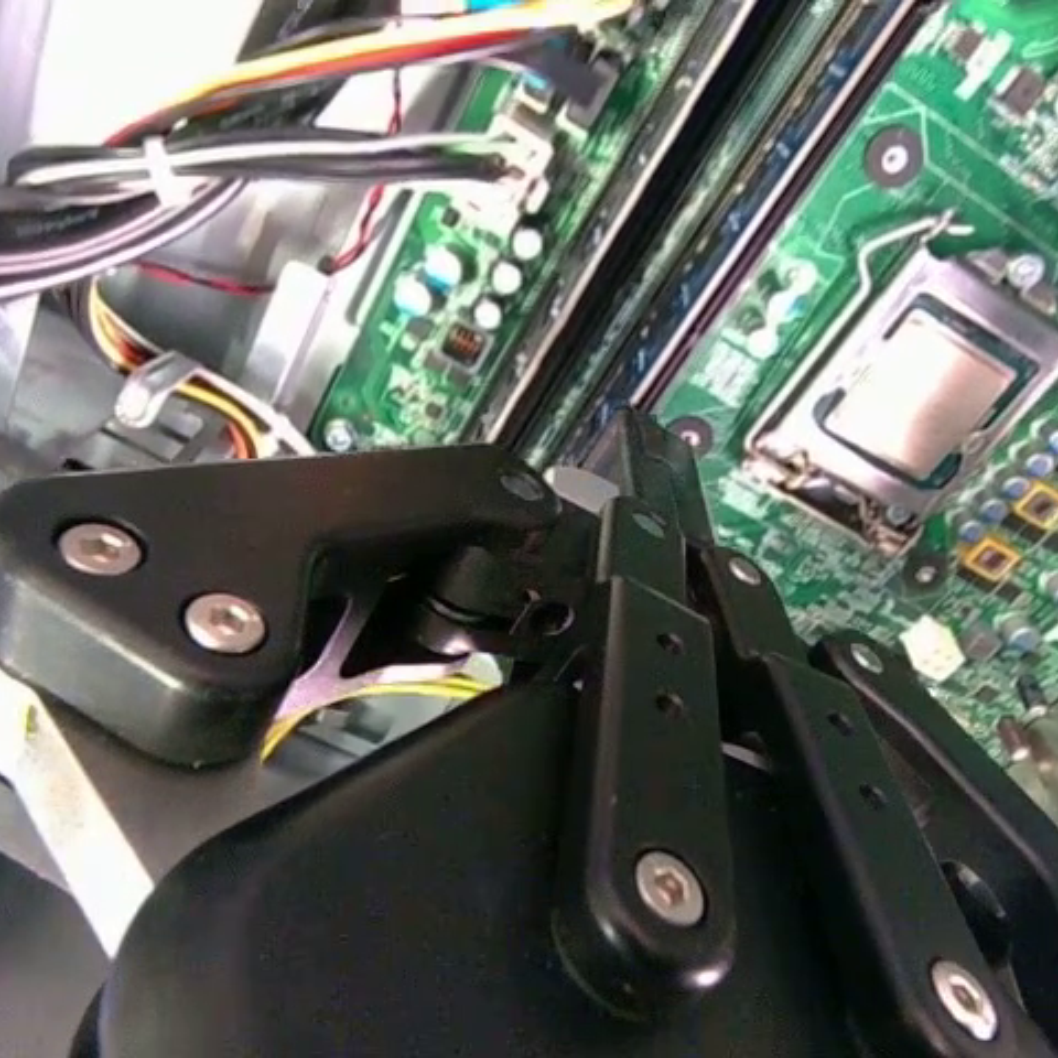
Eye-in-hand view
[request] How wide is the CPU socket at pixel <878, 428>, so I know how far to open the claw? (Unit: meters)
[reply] 0.066 meters.
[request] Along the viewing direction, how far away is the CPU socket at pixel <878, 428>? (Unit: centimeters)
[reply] 20.3 centimeters.
